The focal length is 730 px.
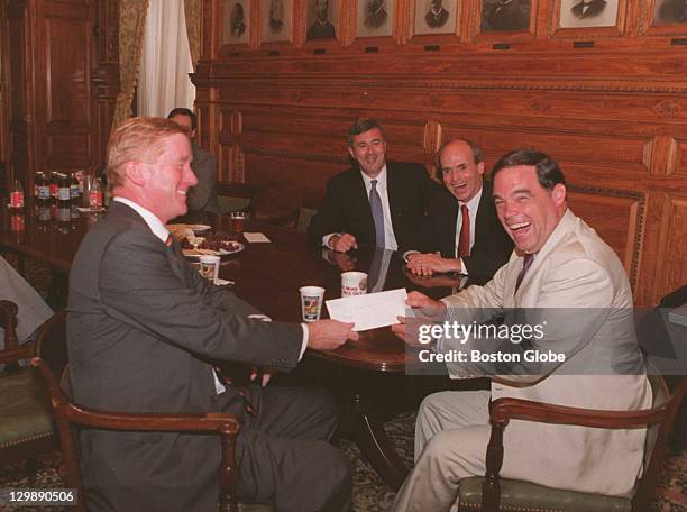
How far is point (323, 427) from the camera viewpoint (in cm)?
245

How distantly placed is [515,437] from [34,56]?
7.95 m

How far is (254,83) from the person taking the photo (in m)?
6.57

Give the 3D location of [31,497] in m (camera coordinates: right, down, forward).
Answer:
(-1.07, 0.83, 2.50)

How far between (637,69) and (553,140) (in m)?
0.65

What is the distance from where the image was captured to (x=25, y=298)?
3422mm

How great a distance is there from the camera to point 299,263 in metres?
3.30

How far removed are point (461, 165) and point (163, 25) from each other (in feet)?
18.2

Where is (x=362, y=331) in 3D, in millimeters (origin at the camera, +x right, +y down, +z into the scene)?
(60, 246, 2367)

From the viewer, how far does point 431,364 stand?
7.37 feet

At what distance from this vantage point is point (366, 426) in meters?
2.90

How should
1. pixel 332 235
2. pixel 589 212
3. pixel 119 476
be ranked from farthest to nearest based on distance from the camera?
1. pixel 589 212
2. pixel 332 235
3. pixel 119 476

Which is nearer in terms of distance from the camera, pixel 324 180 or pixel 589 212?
pixel 589 212

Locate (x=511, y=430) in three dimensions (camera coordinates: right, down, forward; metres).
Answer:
(0.48, 0.50, 2.09)

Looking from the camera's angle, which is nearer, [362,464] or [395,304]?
[395,304]

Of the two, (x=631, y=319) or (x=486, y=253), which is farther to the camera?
(x=486, y=253)

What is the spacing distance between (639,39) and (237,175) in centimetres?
388

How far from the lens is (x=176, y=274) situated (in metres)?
2.03

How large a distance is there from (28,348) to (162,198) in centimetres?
73

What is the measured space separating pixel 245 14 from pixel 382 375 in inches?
162

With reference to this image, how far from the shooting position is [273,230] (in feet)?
13.6

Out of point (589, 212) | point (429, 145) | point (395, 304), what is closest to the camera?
point (395, 304)

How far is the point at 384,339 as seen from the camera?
2305 millimetres
